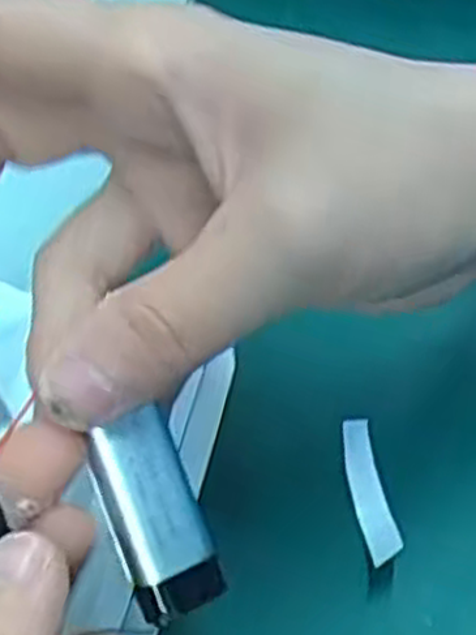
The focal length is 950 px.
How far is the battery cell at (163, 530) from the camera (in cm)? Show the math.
Opposite edges: (115, 421), (188, 614)
Actual span ~ 4.0 cm
Apparent span = sqrt((188 - 115)**2 + (614 - 421)**2) = 206 px
Depth = focal length * actual span / apparent span = 950 * 4.0 / 206 = 18.4 cm
